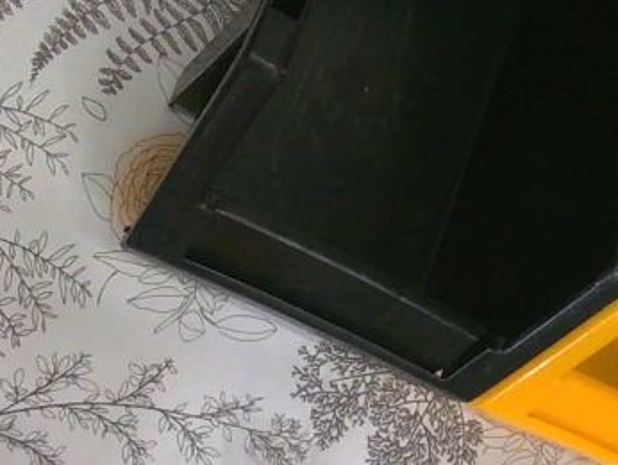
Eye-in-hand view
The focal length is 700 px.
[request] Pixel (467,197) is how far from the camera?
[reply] 26.0 centimetres
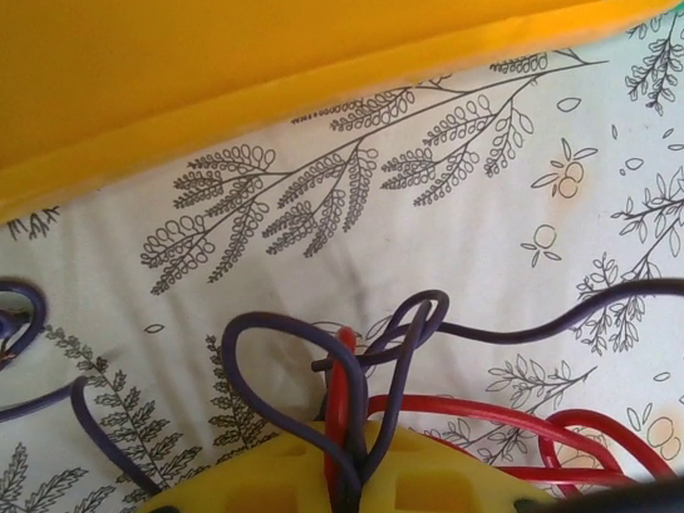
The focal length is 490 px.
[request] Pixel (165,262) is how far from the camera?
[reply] 8.9 centimetres
